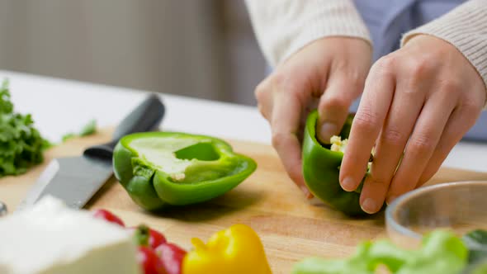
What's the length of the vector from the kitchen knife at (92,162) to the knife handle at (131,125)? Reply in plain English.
About 5.4 cm apart.

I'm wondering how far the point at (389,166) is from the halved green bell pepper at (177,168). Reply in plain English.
It comes to 14.8 cm.

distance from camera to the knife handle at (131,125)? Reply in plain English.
Its depth is about 87.0 cm.

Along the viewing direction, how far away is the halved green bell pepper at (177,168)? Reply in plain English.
The depth is 75.5 cm.

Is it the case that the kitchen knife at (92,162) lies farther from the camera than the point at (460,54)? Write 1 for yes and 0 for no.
1

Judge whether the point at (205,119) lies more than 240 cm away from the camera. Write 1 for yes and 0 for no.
0

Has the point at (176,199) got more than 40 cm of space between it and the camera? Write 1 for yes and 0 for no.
1

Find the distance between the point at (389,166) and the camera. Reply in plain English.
70.9 cm or so.

